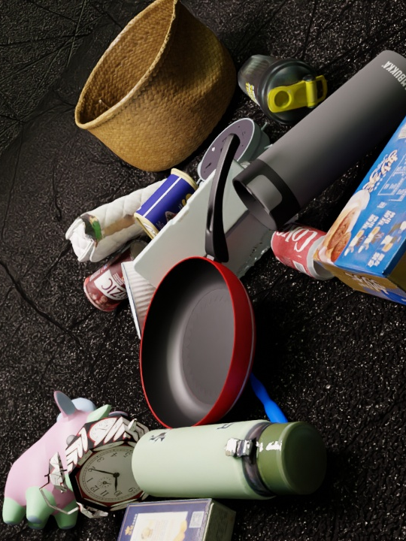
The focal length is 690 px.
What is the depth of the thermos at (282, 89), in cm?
108.7
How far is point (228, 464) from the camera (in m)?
0.669
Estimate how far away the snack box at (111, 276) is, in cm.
115.7
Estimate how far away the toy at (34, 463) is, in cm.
95.8
